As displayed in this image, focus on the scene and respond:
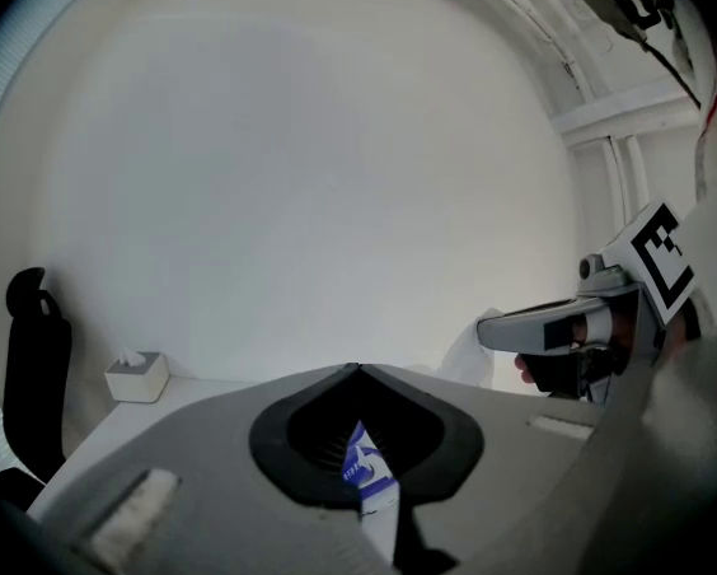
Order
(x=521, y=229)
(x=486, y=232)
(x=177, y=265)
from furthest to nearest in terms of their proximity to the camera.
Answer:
(x=521, y=229) → (x=486, y=232) → (x=177, y=265)

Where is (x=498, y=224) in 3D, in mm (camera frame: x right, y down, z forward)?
(493, -212, 565)

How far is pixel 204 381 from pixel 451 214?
78.6cm

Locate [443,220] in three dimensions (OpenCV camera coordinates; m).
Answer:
(0.236, -0.183, 0.489)

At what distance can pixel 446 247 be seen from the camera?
1.654ft

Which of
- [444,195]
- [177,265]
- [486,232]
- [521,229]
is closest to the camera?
[177,265]

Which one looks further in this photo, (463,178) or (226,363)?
(463,178)

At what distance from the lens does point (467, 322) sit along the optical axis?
56.8 centimetres

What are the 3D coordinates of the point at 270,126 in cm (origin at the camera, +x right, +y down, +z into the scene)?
(-20.0, -36.2, 32.4)

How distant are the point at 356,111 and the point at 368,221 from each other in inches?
11.70

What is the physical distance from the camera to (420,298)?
1.642 feet

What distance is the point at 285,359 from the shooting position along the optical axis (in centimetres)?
42.2

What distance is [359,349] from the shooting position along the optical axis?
0.471 metres

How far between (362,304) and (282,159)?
0.380 meters

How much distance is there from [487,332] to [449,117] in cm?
68.1

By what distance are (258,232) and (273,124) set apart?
0.259m

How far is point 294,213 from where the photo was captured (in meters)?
0.378

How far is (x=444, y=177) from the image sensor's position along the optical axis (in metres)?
0.472

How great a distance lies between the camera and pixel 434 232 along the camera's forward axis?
0.485 metres

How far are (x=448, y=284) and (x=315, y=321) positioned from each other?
37.5 centimetres

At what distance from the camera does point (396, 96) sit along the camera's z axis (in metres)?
0.390

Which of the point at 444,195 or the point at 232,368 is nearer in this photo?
the point at 232,368

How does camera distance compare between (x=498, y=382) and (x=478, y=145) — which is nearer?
(x=478, y=145)
